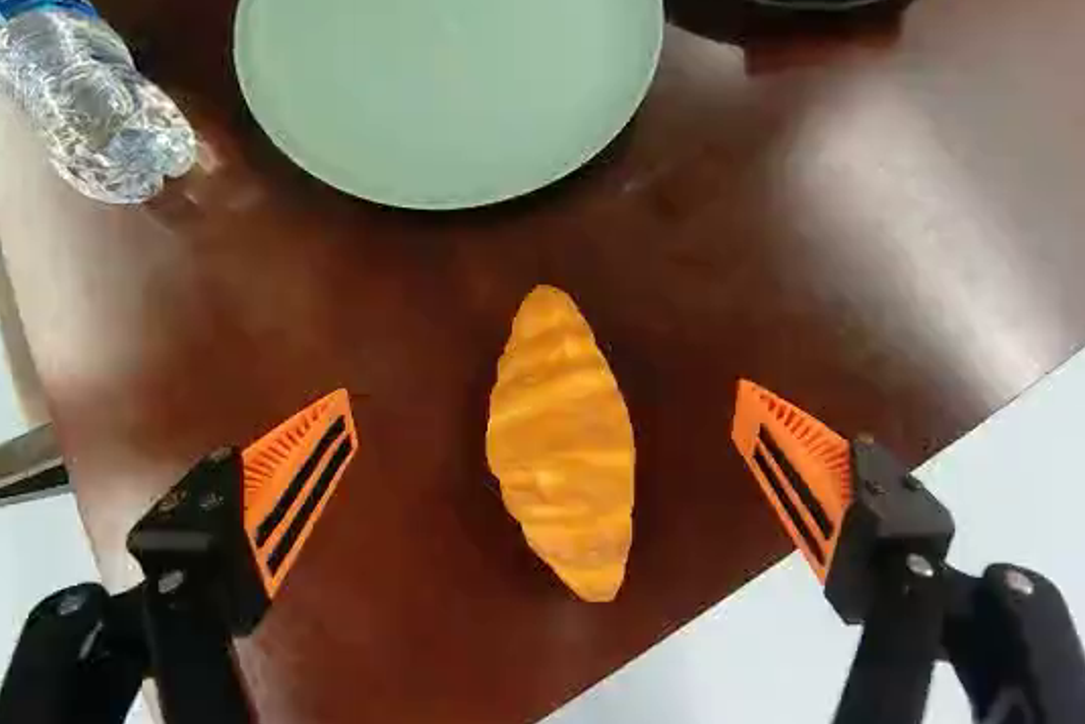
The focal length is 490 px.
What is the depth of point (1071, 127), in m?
0.29
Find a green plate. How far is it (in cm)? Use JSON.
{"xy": [448, 23], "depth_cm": 30.1}
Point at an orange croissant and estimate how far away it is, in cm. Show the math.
Pixel: (561, 450)
Edges: (555, 572), (567, 298)
Apparent size = √((567 - 555)² + (572 - 298)²) = 274 px
Physical size ≈ 12.1 cm
Depth = focal length · physical size / apparent size = 490 · 12.1 / 274 = 21.6 cm
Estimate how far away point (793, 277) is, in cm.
26.8
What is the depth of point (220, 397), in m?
0.26
